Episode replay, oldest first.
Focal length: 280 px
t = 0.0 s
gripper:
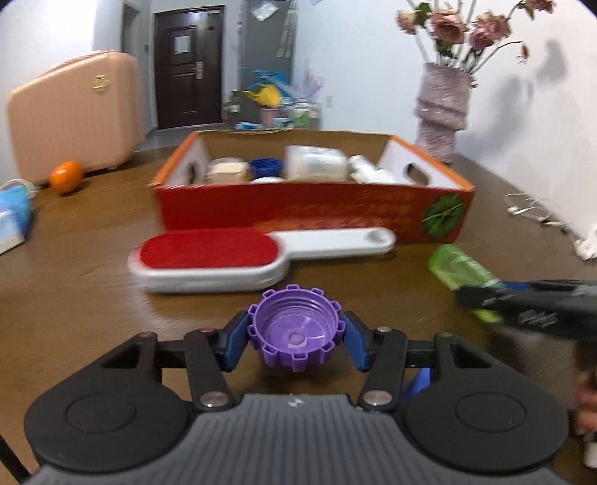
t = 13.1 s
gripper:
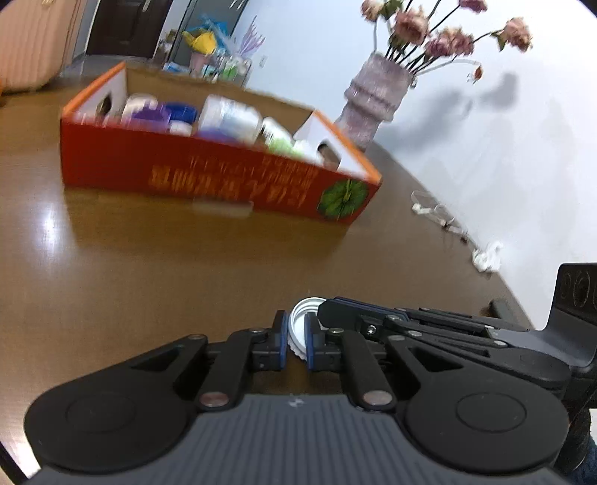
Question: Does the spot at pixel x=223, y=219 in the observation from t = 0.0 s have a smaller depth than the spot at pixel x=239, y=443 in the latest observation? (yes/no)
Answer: no

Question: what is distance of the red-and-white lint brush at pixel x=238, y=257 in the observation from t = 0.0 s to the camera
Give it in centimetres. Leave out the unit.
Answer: 21

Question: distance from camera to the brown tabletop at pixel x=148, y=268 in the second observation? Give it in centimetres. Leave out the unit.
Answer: 18

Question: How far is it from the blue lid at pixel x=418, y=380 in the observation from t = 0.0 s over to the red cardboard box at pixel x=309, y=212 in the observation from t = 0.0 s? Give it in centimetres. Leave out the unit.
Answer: 17

